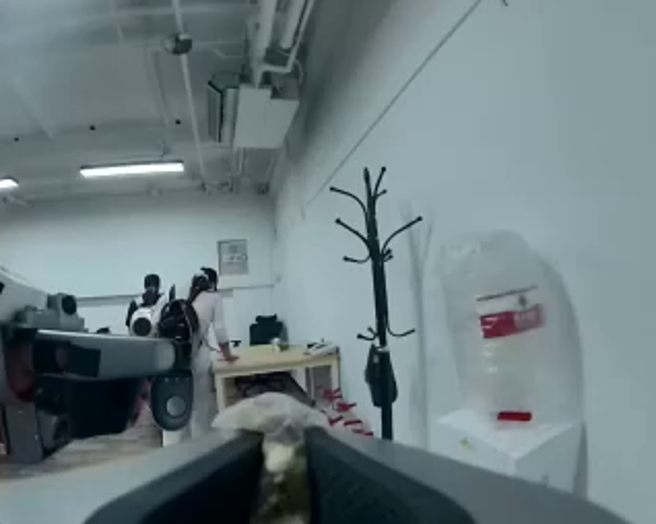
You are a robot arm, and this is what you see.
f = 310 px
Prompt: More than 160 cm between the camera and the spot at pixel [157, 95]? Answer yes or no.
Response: yes

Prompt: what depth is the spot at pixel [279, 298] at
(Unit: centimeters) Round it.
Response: It's about 494 cm away.

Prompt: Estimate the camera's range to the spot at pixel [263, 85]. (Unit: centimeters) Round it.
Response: That's 236 cm.

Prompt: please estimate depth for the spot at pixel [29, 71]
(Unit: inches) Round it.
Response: Its depth is about 76 in.

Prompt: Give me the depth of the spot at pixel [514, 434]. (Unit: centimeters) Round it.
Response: Looks like 65 cm.

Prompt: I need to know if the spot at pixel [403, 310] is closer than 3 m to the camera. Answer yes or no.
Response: yes

